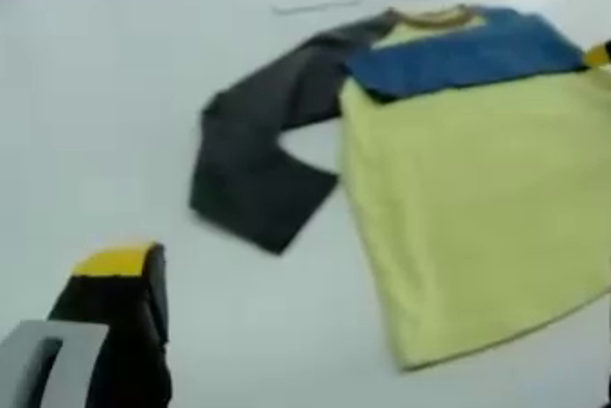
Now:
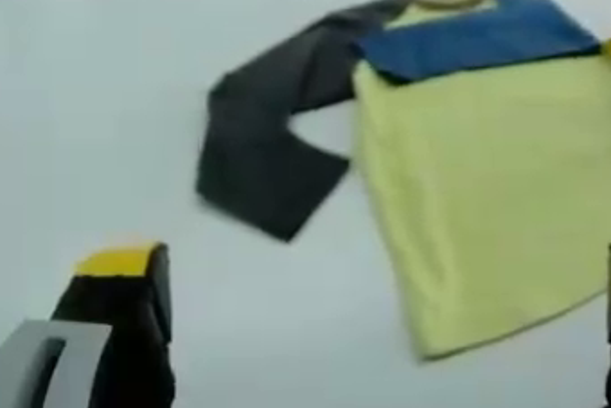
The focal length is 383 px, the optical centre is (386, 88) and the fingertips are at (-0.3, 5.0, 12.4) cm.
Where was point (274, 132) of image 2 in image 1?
[264, 148]
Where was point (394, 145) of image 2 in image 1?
[379, 163]
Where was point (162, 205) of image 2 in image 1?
[155, 217]
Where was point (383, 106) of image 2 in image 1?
[369, 125]
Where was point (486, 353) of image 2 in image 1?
[466, 363]
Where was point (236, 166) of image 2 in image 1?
[228, 182]
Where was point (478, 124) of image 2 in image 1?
[464, 141]
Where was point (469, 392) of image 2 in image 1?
[449, 402]
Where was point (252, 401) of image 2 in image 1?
out of view
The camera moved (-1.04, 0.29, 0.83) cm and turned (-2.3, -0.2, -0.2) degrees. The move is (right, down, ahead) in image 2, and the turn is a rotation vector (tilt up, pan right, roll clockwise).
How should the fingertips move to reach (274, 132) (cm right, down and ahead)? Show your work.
In image 1: (264, 148)
Lens distortion: small
Corrected for the turn = (264, 148) rotated by (2.3, 0.2, 0.2) degrees = (266, 132)
Shift in x = 266 - 274 = -8 px, too small to triangulate
Depth ≈ 31.7 cm
Right of the camera ≈ -9.6 cm
Down from the camera ≈ 3.8 cm
Offset = (right, down, depth) - fingertips = (-9.6, 3.8, 31.7) - (-0.3, 5.0, 12.4) = (-9.3, -1.2, 19.3) cm
Is that point where the fingertips would close? no
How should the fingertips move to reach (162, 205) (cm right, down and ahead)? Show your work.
In image 1: (155, 217)
Lens distortion: too large to triangulate
Depth ≈ 25.2 cm
Right of the camera ≈ -17.5 cm
Down from the camera ≈ 9.2 cm
Offset = (right, down, depth) - fingertips = (-17.5, 9.2, 25.2) - (-0.3, 5.0, 12.4) = (-17.2, 4.2, 12.8) cm
Is that point where the fingertips would close? no
